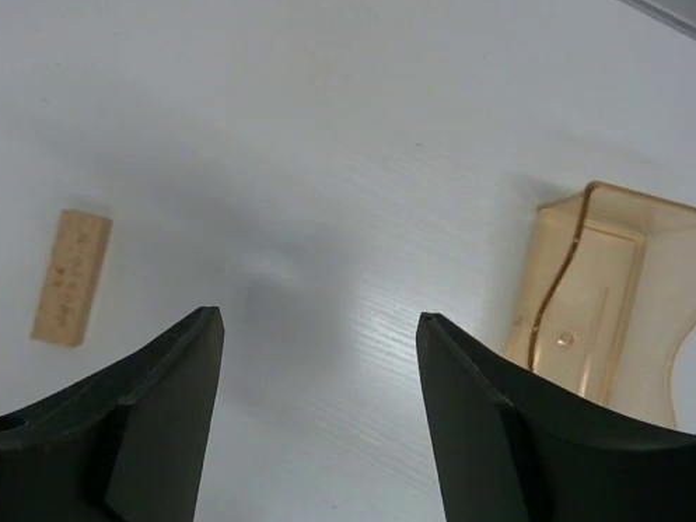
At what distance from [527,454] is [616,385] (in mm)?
302

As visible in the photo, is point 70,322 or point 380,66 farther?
point 380,66

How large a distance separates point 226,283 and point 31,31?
18.9 centimetres

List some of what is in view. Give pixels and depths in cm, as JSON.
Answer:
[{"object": "single block", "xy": [72, 276], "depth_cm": 30.1}]

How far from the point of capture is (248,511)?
12.44 inches

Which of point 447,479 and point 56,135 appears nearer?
point 447,479

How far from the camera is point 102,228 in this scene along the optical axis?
30.9 cm

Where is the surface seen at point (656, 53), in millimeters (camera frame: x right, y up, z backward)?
(191, 129, -344)

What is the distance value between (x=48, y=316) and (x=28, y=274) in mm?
30

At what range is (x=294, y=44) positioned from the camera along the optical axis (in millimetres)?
326

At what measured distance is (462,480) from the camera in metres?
0.103

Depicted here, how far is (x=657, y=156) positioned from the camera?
0.342 metres

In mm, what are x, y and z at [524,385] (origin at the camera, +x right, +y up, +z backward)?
(30, -21, -97)

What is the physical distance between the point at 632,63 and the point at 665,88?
26 mm

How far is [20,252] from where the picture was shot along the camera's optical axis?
309 millimetres

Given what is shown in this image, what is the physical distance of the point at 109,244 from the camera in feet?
1.028

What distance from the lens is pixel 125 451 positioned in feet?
0.255

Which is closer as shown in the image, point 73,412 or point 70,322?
point 73,412
